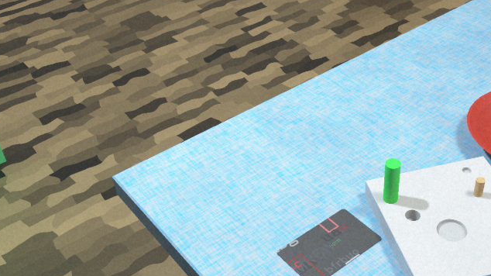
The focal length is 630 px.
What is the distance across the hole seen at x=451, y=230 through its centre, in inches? 1
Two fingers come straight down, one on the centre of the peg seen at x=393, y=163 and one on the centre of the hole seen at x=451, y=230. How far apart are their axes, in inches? 3
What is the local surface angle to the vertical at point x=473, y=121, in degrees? 56
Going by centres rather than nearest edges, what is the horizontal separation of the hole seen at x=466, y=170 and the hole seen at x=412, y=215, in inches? 3
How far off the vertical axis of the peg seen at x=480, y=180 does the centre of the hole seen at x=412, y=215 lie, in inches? 3
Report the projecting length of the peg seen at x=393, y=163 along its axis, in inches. 2
